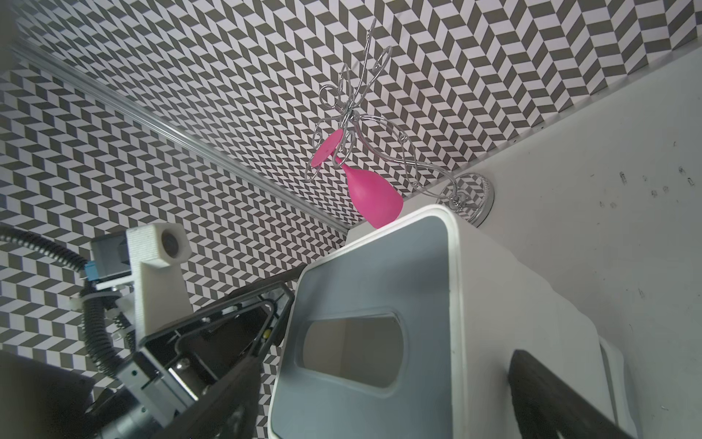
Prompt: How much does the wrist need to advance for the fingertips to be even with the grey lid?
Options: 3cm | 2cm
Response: 3cm

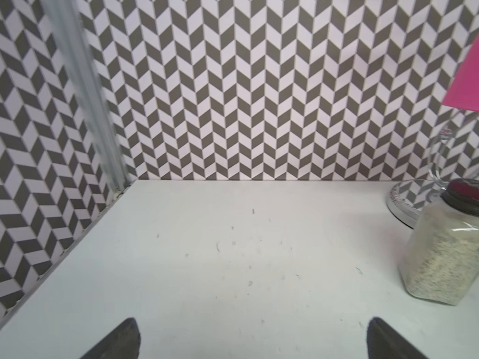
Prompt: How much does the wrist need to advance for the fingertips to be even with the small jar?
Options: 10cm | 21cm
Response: 10cm

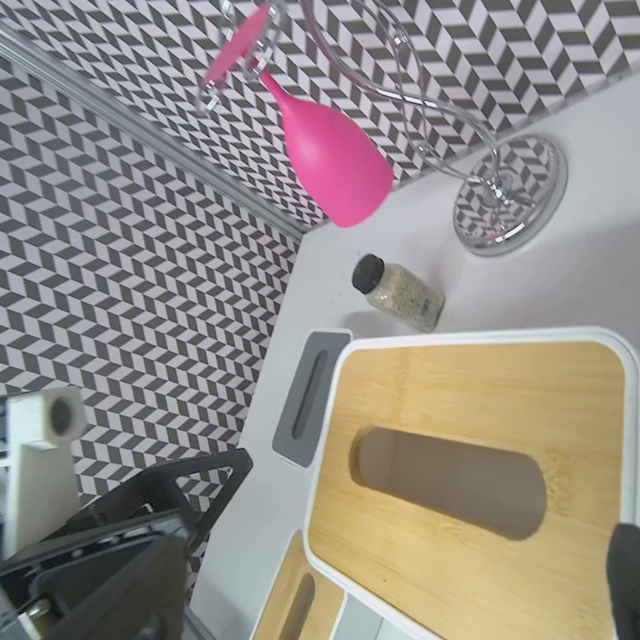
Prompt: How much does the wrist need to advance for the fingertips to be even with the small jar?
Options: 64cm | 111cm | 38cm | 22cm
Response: 38cm

